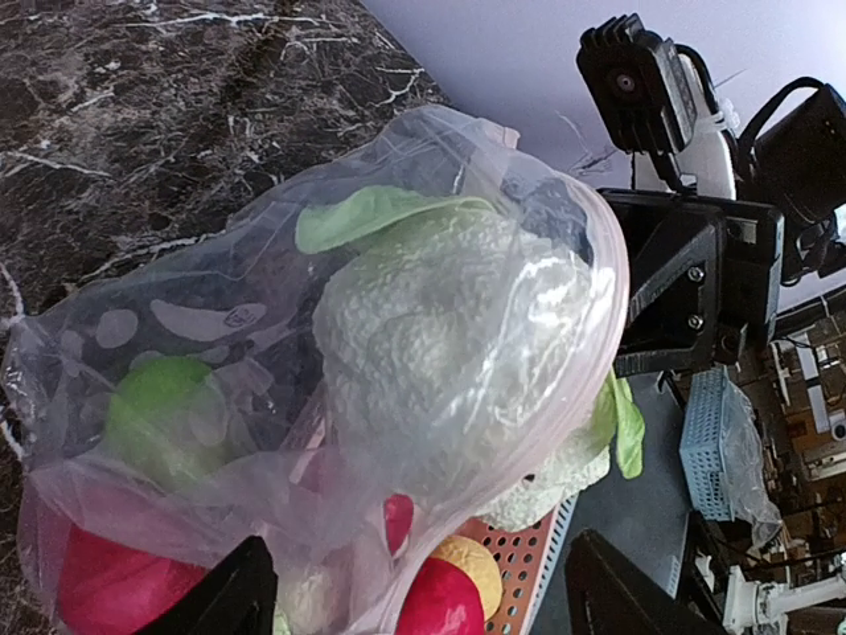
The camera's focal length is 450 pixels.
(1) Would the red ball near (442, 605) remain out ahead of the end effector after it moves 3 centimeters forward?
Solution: Yes
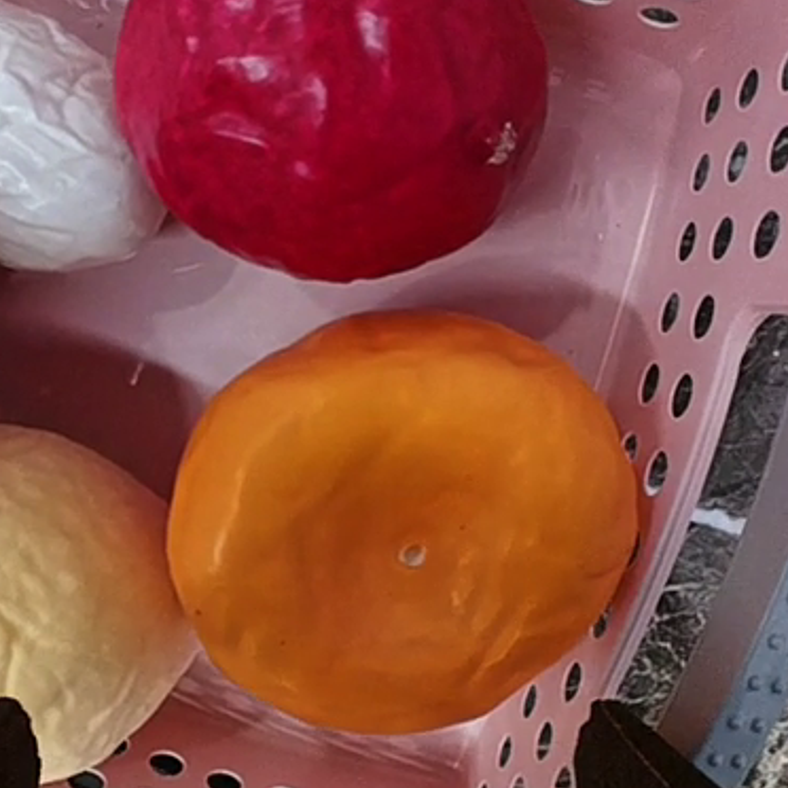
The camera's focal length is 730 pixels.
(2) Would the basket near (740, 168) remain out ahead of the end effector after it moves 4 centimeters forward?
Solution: Yes
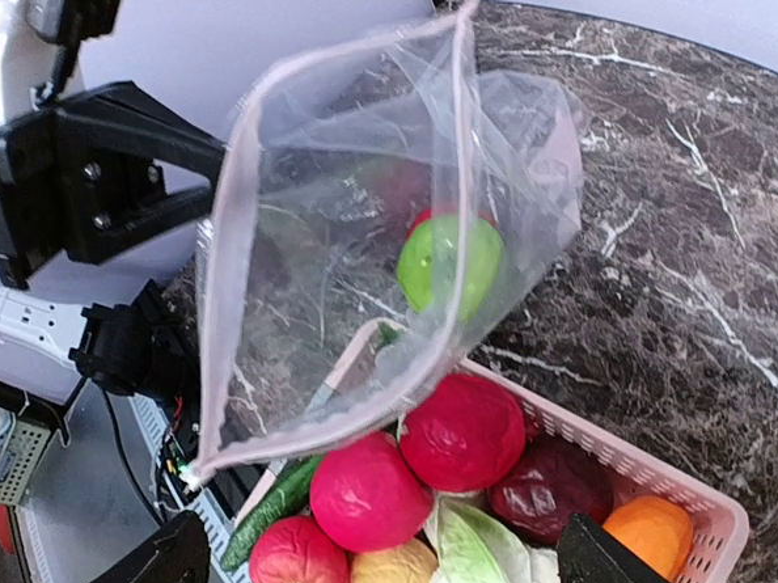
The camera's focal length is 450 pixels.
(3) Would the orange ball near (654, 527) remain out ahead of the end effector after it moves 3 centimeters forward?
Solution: Yes
